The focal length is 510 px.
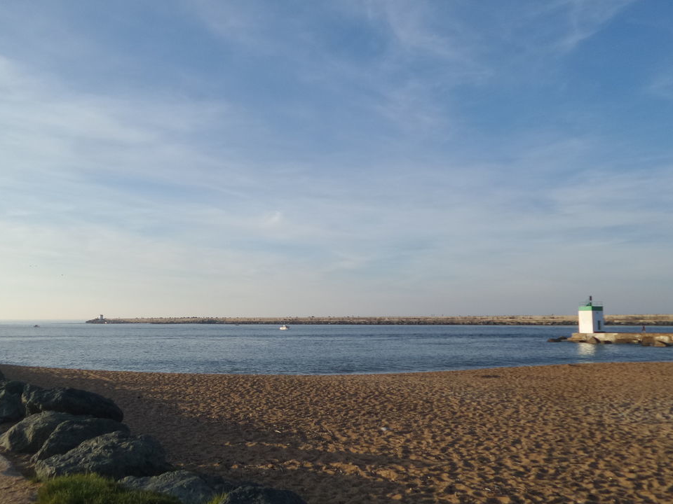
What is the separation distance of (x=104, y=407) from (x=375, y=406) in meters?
8.80

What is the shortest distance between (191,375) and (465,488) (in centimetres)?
1940

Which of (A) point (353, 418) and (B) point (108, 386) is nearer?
(A) point (353, 418)

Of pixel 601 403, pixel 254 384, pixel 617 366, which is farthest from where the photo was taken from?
pixel 617 366

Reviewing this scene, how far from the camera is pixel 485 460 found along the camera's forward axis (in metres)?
10.9

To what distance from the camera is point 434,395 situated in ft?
64.5

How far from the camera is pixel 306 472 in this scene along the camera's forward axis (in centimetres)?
968

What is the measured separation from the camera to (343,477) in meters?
9.47

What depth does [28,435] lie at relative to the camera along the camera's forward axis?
9444 mm

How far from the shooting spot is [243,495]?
5.89 metres

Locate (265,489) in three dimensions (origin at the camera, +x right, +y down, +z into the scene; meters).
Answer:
(-0.85, 2.84, 6.08)

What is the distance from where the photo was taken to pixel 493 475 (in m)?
9.83

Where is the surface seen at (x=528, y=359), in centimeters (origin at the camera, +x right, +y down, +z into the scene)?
(1465, 829, 4032)

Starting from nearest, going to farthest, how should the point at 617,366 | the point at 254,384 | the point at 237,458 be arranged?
the point at 237,458 < the point at 254,384 < the point at 617,366

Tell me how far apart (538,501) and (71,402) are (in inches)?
378

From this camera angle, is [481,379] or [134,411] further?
[481,379]

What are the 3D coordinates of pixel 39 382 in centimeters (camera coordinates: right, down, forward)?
(-1300, 573, 2181)

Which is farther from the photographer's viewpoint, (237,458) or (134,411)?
(134,411)

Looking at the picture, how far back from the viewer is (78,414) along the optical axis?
36.5 ft

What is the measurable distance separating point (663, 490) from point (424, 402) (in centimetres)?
934

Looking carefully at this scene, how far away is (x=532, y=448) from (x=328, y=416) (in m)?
5.81

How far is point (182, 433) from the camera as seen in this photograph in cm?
1270

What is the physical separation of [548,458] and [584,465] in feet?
2.31
